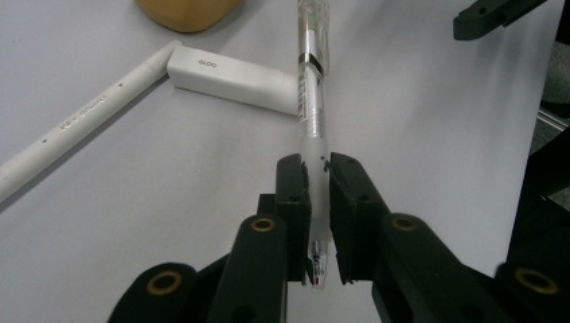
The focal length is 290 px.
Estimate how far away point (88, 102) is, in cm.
15.9
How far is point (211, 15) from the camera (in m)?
0.192
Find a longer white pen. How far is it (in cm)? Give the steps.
Location: (42, 152)
Opposite edges: (80, 109), (94, 128)
Size in pixels = √((94 - 80)² + (128 - 109)²) = 24 px
True size ≈ 1.2 cm
Distance from the camera = focal length × true size / size in pixels = 290 × 1.2 / 24 = 14.5 cm
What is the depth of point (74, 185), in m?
0.152
